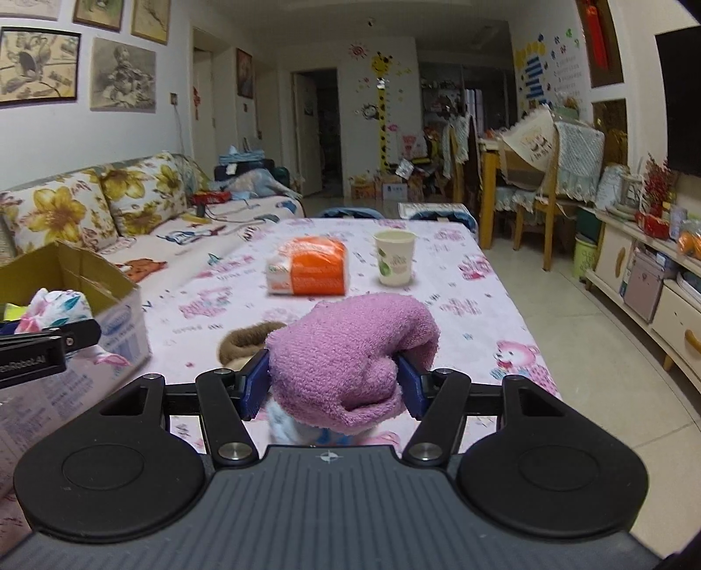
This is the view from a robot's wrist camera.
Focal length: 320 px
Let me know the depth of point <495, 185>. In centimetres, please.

180.1 centimetres.

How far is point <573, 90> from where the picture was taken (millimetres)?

1416 millimetres.

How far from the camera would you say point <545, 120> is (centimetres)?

128.1 centimetres.

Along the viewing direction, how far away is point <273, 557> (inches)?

1.3 inches.

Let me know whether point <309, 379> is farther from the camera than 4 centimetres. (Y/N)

Y.

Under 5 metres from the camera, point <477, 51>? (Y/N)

Y.

